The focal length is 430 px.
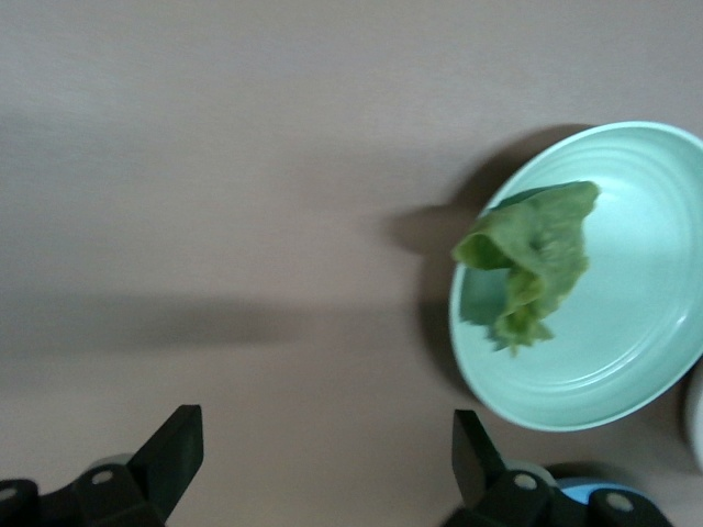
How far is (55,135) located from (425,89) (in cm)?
18.5

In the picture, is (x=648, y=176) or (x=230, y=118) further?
(x=648, y=176)

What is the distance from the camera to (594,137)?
0.759ft

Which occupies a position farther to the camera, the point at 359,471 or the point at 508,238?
the point at 359,471

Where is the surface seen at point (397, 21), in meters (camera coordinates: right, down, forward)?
(0.021, -0.126, 0.215)

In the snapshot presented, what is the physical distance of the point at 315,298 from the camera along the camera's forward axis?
247mm

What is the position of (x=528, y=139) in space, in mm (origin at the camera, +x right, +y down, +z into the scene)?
(101, -74, 245)

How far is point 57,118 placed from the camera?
0.652 feet

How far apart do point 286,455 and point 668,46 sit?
33.7cm

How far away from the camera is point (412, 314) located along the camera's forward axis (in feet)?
0.855

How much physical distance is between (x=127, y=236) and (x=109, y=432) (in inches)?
4.62

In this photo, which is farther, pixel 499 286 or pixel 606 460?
pixel 606 460

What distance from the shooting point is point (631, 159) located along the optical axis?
0.250 m

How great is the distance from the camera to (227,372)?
0.816 ft

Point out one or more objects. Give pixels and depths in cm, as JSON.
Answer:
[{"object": "lettuce", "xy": [527, 257], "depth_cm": 20.3}]

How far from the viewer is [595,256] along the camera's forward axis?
0.884ft

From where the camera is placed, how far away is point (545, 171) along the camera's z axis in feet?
0.789

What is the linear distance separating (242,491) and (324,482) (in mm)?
53
